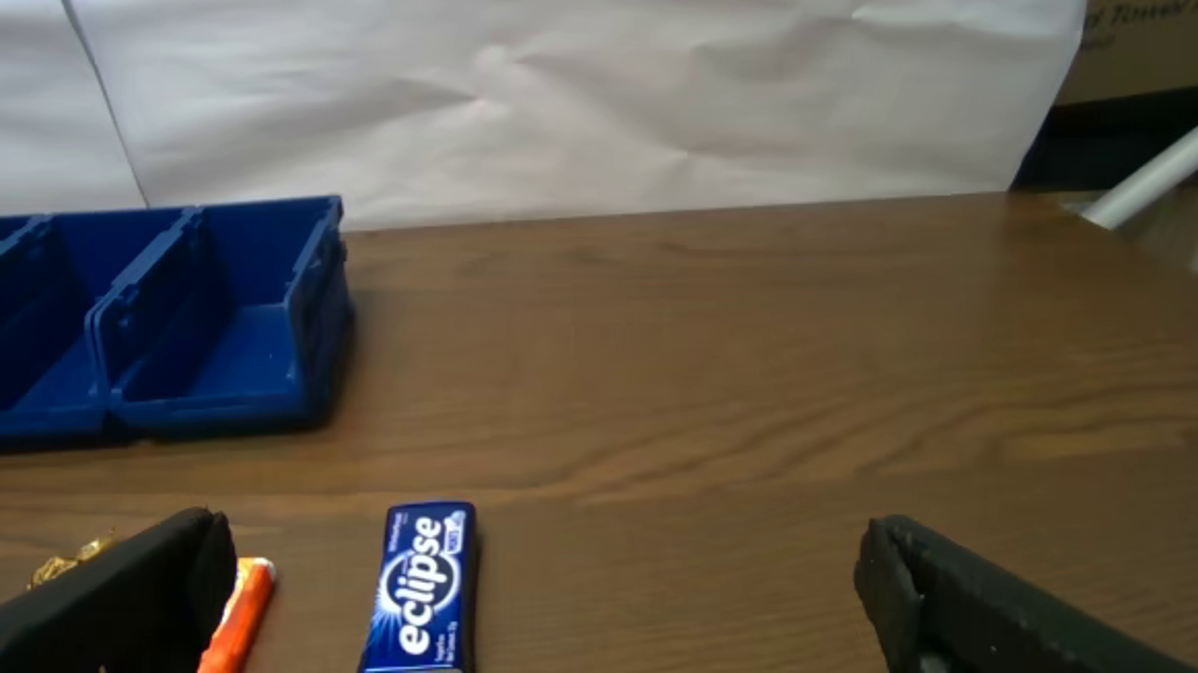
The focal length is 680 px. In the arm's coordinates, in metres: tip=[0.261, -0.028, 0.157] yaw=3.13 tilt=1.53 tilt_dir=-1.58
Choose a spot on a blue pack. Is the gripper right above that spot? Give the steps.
Blue pack: at (420, 630)
Spot straight below the gripper: below the picture
Error right in the picture ≈ -0.055 m
Error up in the picture ≈ 0.080 m
Picture right, in the arm's axes = (cos(yaw), sin(yaw)) = (cos(3.13), sin(3.13)) = (-1.000, 0.012)
Picture up, in the arm's axes = (-sin(yaw), cos(yaw)) = (-0.012, -1.000)
Move = error right × picture right + error up × picture up = -0.055 × (-1.000, 0.012) + 0.080 × (-0.012, -1.000) = (0.054, -0.081) m
Target = tip + move = (0.261, -0.028) + (0.054, -0.081) = (0.315, -0.109) m
Distance to move = √(0.054² + (-0.081)²) = 0.097 m
Lined up (within 0.02 m)? 0.097 ≥ 0.02, so no
